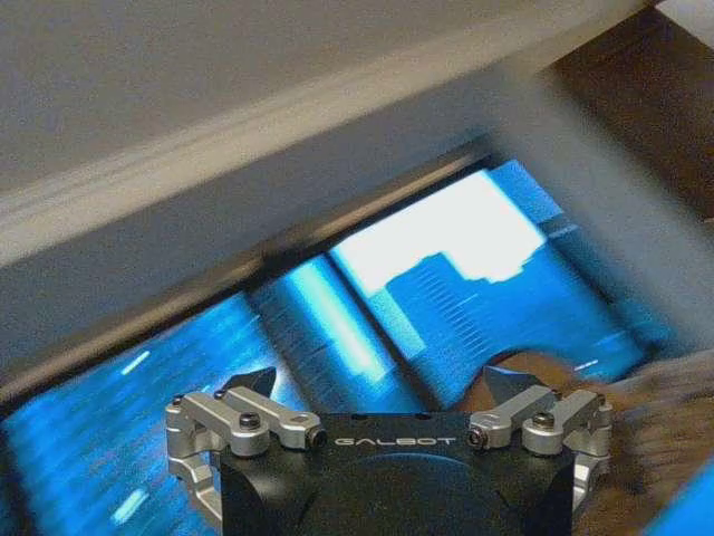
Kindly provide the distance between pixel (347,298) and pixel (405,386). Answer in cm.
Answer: about 48 centimeters
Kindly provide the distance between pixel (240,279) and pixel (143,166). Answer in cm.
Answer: about 71 centimeters
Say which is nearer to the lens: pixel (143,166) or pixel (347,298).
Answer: pixel (143,166)
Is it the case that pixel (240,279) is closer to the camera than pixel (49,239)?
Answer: no
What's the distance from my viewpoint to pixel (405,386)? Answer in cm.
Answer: about 196 centimeters
